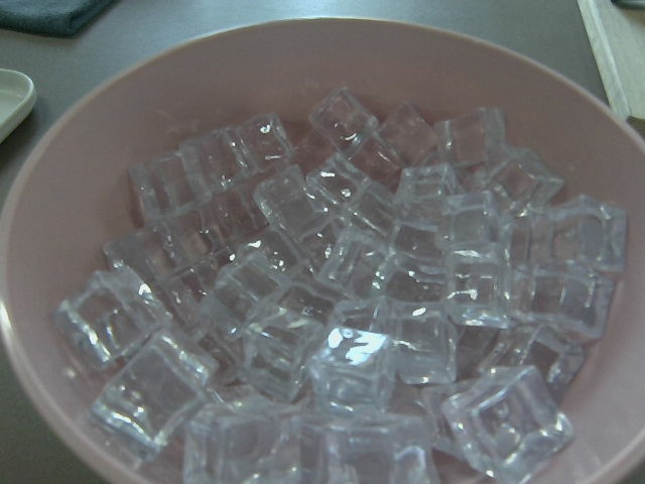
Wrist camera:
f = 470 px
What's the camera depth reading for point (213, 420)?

12.5cm

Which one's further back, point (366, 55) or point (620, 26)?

Point (620, 26)

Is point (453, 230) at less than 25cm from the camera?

Yes

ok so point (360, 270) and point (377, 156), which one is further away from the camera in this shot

Point (377, 156)

